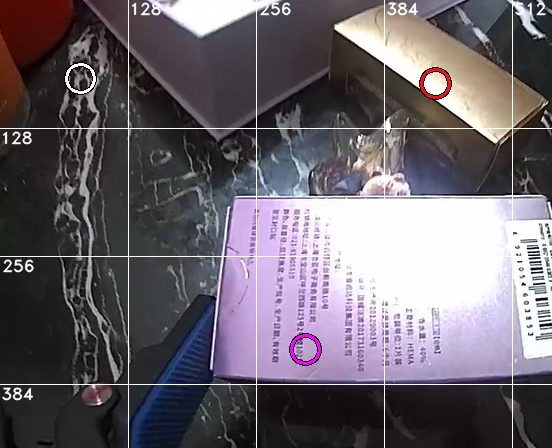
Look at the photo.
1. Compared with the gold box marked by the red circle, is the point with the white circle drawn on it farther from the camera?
Yes
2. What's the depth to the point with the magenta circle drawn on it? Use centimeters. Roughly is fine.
Looks like 10 cm.
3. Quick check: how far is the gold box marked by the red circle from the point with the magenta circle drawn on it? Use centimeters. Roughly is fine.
Just about 13 cm.
